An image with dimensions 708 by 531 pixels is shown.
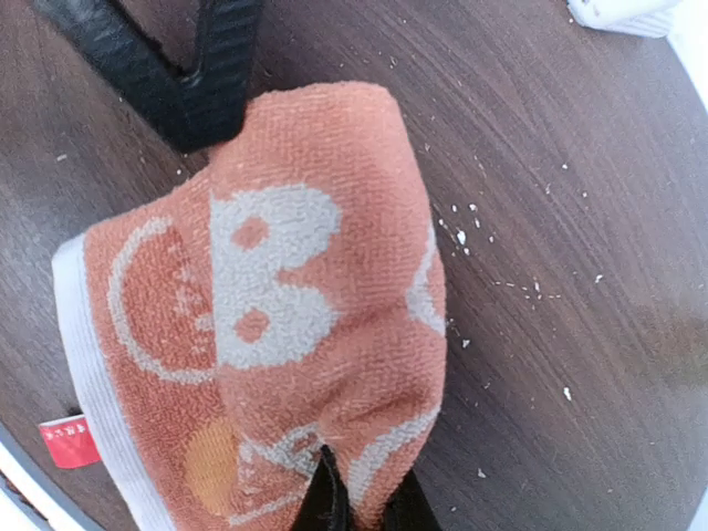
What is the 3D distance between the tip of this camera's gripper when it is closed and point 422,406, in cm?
2.9

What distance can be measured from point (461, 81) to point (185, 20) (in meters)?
0.13

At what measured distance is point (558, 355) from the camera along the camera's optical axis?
0.17m

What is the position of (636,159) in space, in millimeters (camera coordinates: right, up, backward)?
(210, 78, -223)

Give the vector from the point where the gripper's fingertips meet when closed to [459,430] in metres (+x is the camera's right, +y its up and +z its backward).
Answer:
(0.041, -0.016, -0.052)

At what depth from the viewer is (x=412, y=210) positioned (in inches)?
3.45

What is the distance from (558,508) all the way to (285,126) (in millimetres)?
229

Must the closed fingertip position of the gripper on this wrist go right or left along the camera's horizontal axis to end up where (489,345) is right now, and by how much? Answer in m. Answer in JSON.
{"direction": "right", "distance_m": 0.055}

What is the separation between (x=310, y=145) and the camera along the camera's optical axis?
0.263ft

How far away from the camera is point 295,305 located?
8.2cm

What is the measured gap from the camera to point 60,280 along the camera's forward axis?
0.291 feet

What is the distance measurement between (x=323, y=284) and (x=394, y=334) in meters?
0.02

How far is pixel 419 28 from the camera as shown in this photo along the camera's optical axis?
163 mm

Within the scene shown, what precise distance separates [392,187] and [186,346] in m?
0.07

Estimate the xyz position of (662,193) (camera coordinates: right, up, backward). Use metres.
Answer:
(0.249, 0.058, -0.235)

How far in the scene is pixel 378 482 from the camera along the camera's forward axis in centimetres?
6.9

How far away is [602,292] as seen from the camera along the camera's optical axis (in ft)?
0.61

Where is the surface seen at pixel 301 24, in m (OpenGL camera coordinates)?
(-0.026, 0.105, -0.141)

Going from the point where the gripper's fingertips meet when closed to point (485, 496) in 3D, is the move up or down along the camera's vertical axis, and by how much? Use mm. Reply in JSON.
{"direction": "down", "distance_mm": 54}

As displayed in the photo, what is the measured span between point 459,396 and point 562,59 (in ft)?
0.74

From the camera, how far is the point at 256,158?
80mm

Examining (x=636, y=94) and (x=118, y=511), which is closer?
(x=118, y=511)

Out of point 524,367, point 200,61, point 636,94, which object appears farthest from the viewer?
point 636,94

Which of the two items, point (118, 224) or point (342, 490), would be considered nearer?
point (342, 490)

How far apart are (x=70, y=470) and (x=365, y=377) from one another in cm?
11.5

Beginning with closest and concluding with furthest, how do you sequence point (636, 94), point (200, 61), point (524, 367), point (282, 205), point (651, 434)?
point (200, 61) → point (282, 205) → point (524, 367) → point (651, 434) → point (636, 94)

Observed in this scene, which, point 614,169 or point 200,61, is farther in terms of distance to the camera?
point 614,169
